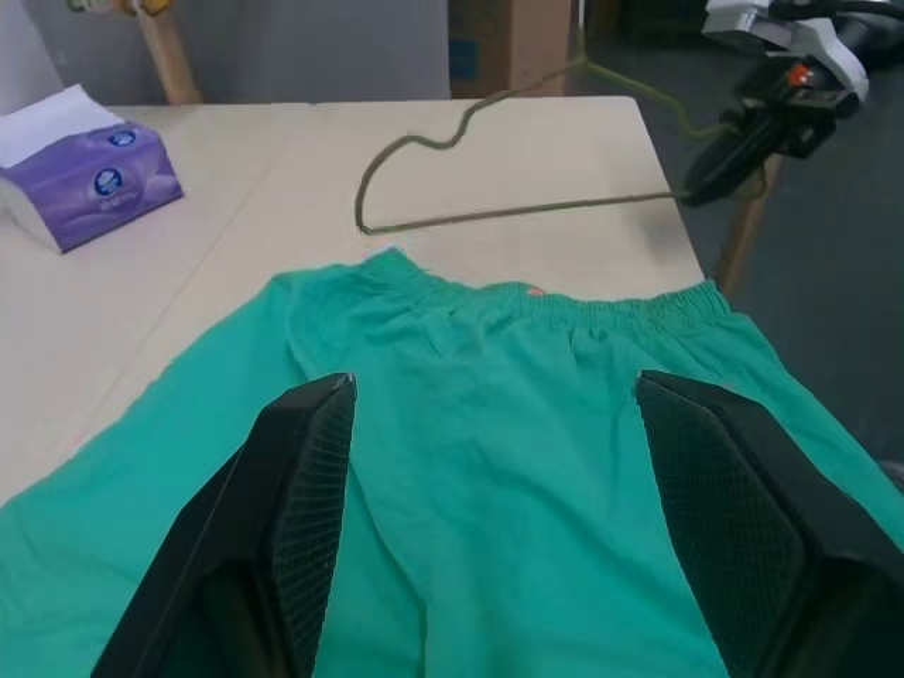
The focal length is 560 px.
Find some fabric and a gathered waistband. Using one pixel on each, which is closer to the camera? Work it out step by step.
Fabric: at (506, 550), depth ≈ 23.5 cm
Gathered waistband: at (675, 311), depth ≈ 33.7 cm
Comparison: 23.5 < 33.7
Closer: fabric
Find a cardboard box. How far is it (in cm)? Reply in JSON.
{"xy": [506, 43], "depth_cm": 114.9}
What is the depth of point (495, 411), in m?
0.288
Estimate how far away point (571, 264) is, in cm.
40.8
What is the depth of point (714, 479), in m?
0.076
